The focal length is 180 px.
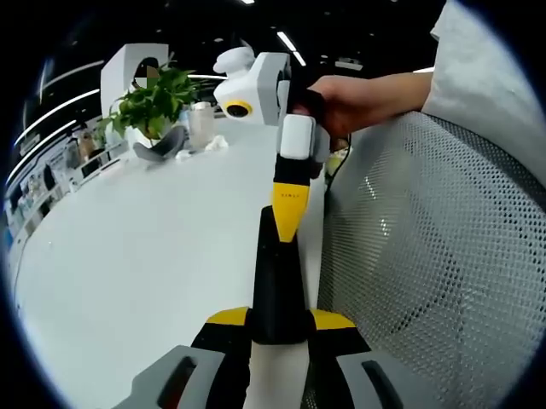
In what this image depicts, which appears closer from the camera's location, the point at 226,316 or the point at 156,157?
the point at 226,316

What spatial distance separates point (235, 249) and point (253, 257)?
2.2cm

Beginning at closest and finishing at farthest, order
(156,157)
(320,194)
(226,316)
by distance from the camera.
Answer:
(226,316), (320,194), (156,157)

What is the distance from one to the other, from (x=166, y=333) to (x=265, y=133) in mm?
647

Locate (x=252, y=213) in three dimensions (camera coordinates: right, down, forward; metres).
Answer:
(-0.037, -0.007, 0.223)

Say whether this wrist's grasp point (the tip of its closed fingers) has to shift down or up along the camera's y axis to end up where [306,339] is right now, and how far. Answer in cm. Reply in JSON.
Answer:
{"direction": "down", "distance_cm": 3.1}

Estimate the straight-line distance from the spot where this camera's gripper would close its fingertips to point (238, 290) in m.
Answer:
0.038

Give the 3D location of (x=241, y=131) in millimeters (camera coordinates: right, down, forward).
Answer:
(-161, -350, 650)

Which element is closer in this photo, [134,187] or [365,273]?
[365,273]

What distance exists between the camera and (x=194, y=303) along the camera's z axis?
0.125 meters

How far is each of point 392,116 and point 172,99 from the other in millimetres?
569

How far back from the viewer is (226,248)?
0.176 meters

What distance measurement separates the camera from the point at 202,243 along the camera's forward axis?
18.0 centimetres

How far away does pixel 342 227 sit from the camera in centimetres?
19.4

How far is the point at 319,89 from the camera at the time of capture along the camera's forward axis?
135 mm

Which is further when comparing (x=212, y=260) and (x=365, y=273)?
(x=212, y=260)

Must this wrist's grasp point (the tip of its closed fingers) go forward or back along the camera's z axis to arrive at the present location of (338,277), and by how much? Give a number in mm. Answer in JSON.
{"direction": "forward", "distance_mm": 41}

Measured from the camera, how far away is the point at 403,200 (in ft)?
0.406

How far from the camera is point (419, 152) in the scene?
11.4 cm

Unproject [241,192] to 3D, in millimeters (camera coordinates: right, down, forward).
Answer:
(-61, -39, 262)

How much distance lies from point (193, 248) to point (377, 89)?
0.253 metres

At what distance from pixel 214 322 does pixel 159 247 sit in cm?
14.2

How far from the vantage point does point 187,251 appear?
0.170 meters

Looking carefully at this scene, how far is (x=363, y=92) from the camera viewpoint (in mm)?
130

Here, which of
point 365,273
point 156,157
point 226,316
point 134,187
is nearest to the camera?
point 226,316

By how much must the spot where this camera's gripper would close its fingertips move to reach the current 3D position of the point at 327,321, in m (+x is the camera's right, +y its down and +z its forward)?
(0.027, 0.005, -0.041)

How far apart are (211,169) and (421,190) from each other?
1.153 ft
